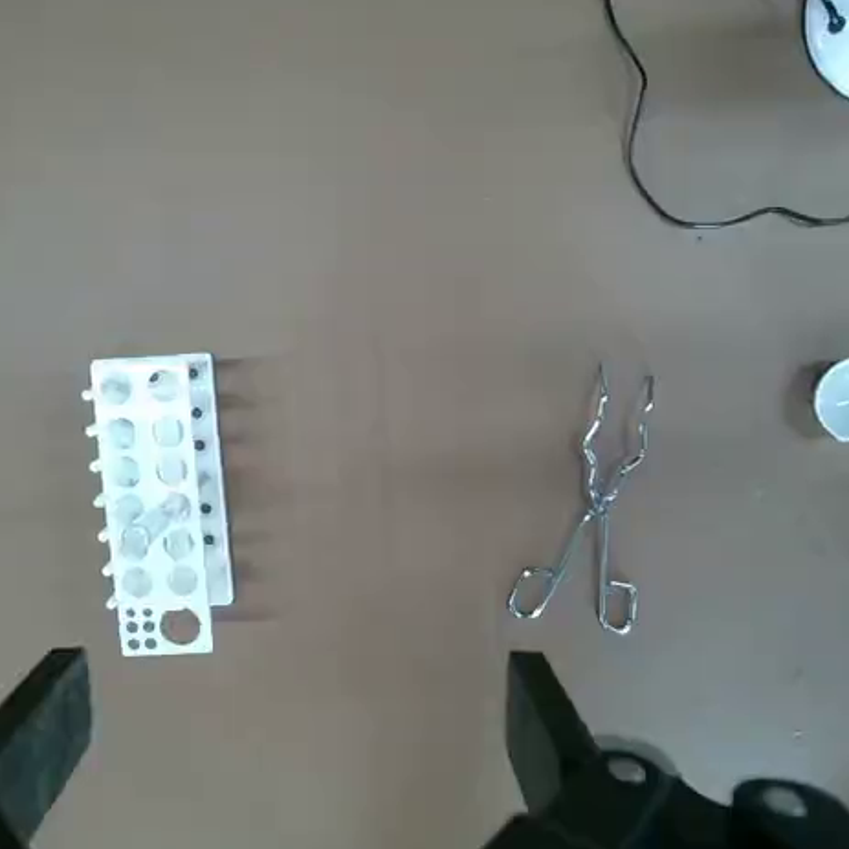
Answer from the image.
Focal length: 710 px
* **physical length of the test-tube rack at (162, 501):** 22.5 cm.
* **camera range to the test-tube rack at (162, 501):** 52.0 cm.
